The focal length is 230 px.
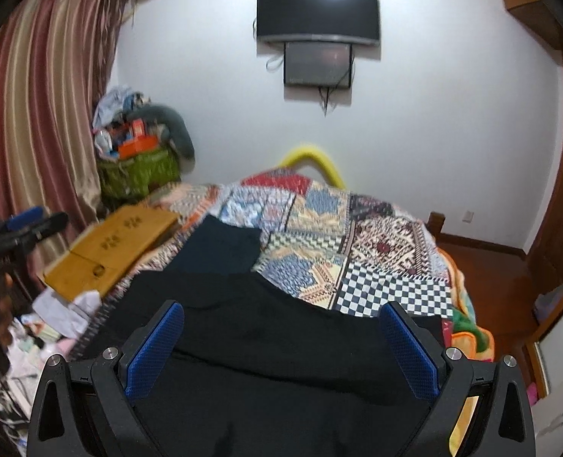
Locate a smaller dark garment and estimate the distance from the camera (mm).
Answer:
(219, 249), 574 mm

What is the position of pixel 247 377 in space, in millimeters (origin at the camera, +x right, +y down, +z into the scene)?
(-42, 181, 243)

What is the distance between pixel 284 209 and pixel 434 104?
1.246 metres

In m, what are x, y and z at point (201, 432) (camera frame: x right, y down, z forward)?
(-0.088, 0.223, 0.172)

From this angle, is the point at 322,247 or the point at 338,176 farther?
the point at 338,176

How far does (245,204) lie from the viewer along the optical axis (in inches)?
29.15

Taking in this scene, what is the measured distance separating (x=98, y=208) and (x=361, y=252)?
173.7 cm

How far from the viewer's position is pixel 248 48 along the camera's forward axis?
1.173 meters

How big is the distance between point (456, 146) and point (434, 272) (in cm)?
126.1

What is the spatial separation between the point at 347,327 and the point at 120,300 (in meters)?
0.459

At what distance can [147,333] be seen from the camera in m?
0.080

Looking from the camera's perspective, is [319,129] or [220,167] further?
[220,167]

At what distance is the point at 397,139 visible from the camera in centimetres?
127.4

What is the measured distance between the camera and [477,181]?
4.016 feet

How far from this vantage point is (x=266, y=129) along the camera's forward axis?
4.754 ft

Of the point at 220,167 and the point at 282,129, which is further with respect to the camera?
the point at 220,167

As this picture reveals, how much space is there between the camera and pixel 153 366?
0.242 feet

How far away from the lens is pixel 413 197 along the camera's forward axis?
1436mm

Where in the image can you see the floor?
[483, 281]
